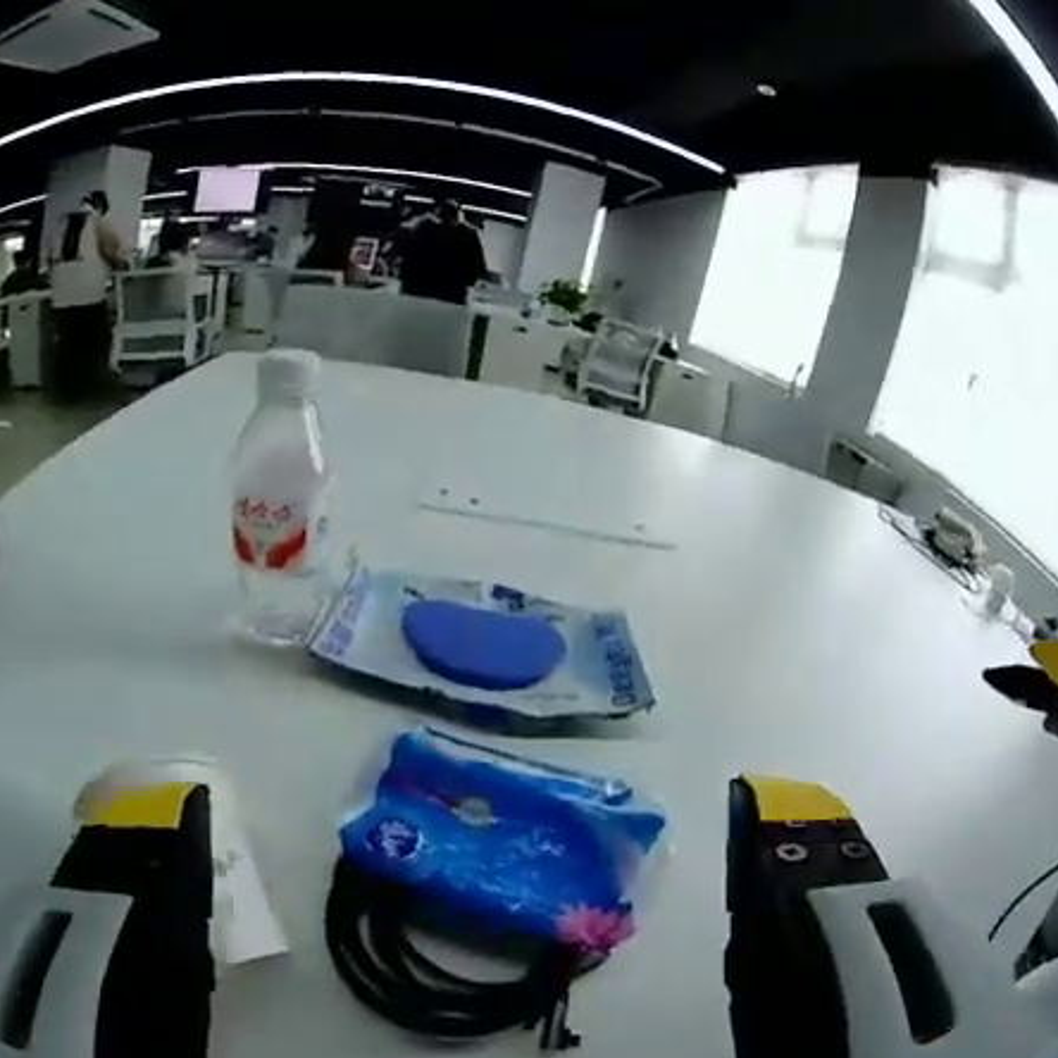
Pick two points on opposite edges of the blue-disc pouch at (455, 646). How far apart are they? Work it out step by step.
Real size ~ 21.1 cm
Endpoints: (319, 614), (650, 694)
Apparent size = sqrt((650 - 319)**2 + (694 - 614)**2) = 341 px
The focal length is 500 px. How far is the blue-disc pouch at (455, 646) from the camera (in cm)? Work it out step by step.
Depth = focal length * real size / apparent size = 500 * 21.1 / 341 = 30.9 cm
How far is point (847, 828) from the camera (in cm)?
6.8
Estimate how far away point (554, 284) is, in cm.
331.6
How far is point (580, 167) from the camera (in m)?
4.367
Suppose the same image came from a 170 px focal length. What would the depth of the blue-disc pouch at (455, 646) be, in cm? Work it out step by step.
Depth = focal length * real size / apparent size = 170 * 21.1 / 341 = 10.5 cm
